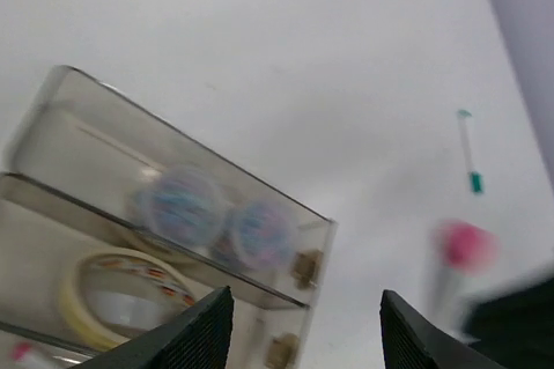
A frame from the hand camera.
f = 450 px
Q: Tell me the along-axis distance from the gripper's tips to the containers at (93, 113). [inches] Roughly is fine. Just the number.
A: 8
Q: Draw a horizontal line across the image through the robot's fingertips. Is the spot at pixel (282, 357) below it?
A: yes
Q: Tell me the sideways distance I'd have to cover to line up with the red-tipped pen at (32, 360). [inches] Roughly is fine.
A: left 7
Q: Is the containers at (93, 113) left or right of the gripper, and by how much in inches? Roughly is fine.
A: left 7
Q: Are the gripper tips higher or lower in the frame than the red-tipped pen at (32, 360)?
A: higher
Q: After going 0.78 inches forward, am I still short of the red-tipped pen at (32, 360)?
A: yes
